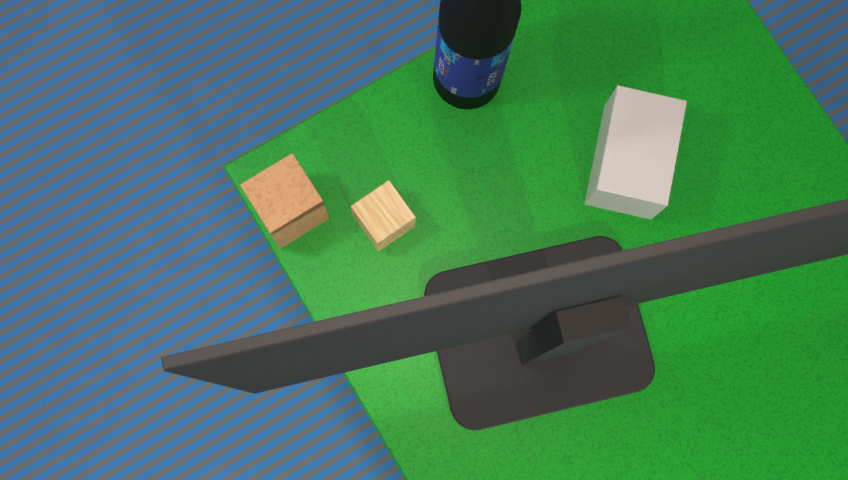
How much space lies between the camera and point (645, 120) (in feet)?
3.344

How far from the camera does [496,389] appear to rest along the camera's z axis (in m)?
1.023

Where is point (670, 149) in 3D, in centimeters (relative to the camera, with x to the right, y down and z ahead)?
(25.4, -9.3, 101.4)

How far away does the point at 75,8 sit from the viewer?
1.747 metres

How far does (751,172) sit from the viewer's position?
42.69 inches

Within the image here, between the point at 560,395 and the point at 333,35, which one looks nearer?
the point at 560,395

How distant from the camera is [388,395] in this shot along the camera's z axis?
1028mm

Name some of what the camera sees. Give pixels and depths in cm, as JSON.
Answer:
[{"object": "block", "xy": [383, 215], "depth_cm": 101.5}, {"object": "monitor", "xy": [522, 303], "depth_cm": 65.3}]

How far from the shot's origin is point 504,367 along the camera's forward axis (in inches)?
40.44

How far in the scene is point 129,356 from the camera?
1.634 meters

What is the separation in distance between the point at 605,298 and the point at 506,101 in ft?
1.249

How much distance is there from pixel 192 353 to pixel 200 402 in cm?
111.9

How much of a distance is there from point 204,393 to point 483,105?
79.5 cm

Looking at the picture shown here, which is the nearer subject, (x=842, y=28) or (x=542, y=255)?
(x=542, y=255)

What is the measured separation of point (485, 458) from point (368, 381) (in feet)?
0.476

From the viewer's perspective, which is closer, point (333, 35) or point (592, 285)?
point (592, 285)

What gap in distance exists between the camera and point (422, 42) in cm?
175.1

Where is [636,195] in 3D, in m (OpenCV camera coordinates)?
(0.217, -0.045, 1.004)
